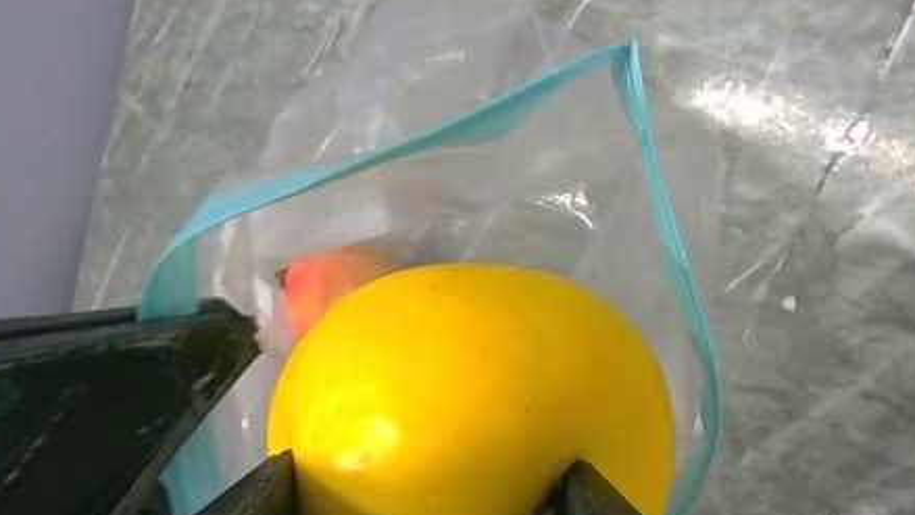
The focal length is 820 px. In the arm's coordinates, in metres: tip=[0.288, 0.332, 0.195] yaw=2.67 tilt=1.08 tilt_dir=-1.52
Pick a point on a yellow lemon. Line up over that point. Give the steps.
Yellow lemon: at (449, 388)
Spot straight below the gripper: (428, 476)
Offset right in the image ≈ 0.014 m
Offset up in the image ≈ 0.016 m
Image right, in the arm's axes = (cos(yaw), sin(yaw)) = (cos(2.67), sin(2.67)) = (-0.891, 0.454)
Image up, in the arm's axes = (-sin(yaw), cos(yaw)) = (-0.454, -0.891)
Move = offset right * image right + offset up * image up = 0.014 * (-0.891, 0.454) + 0.016 * (-0.454, -0.891) = (-0.020, -0.008) m
New position = tip + move = (0.288, 0.332) + (-0.020, -0.008) = (0.268, 0.324) m
Length of the move = sqrt((-0.020)^2 + (-0.008)^2) = 0.022 m
Lined up to begin with (within 0.02 m)? 0.022 >= 0.02, so no
